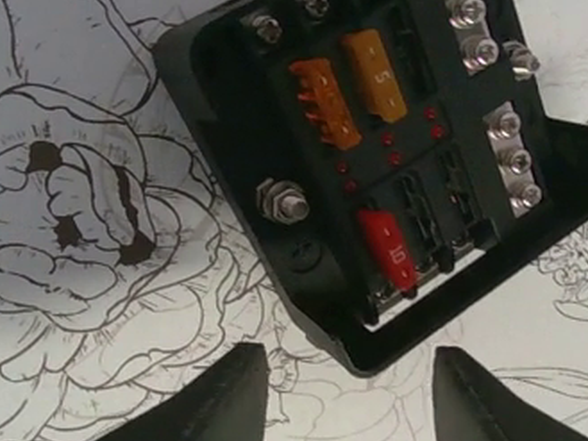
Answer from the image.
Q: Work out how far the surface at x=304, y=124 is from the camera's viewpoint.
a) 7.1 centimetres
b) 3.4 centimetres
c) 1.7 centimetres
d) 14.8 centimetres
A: d
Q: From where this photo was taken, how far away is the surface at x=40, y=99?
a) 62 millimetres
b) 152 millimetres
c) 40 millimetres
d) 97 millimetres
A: b
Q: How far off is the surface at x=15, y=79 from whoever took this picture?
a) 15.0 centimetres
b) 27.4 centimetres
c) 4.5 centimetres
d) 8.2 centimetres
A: a
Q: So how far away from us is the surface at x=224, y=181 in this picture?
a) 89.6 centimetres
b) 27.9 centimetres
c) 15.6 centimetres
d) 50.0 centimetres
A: c
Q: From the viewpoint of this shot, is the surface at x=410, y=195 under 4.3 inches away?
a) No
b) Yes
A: a
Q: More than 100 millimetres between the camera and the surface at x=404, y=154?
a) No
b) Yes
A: b
